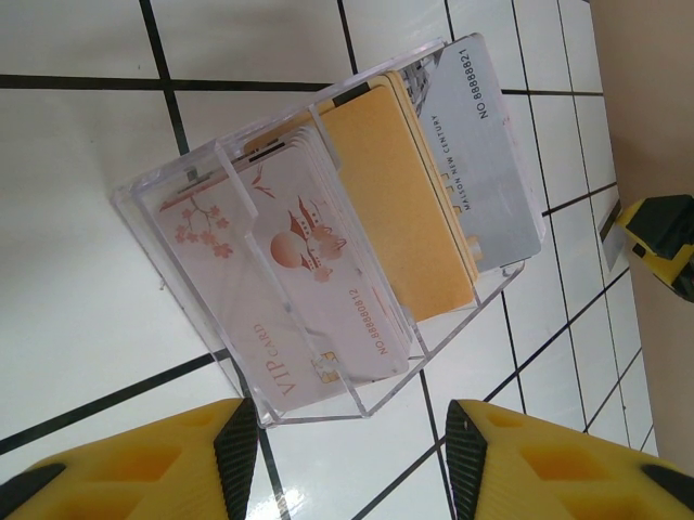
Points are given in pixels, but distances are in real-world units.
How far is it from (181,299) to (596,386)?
41.1 centimetres

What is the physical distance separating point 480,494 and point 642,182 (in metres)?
0.575

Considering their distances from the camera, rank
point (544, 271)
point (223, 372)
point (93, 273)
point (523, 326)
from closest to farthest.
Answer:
point (93, 273)
point (223, 372)
point (523, 326)
point (544, 271)

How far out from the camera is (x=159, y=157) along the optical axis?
5.95 inches

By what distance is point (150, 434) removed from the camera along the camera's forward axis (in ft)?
0.238

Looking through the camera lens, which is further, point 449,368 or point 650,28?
point 650,28

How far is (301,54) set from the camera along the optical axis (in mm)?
196

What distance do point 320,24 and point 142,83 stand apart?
96 mm

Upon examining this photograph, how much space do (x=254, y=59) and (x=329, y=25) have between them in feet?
0.170

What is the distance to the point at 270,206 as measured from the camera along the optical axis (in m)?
0.134

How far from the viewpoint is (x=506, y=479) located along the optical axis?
0.061 meters

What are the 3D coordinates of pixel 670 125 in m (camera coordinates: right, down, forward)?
(0.373, -0.158, 0.487)

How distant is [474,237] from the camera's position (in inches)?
6.68

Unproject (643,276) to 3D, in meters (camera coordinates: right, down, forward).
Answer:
(0.372, 0.018, 0.529)

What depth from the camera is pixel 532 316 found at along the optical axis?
0.331m

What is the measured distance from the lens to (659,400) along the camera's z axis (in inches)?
21.65

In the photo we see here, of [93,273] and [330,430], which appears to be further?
[330,430]

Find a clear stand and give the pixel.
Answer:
(347,399)
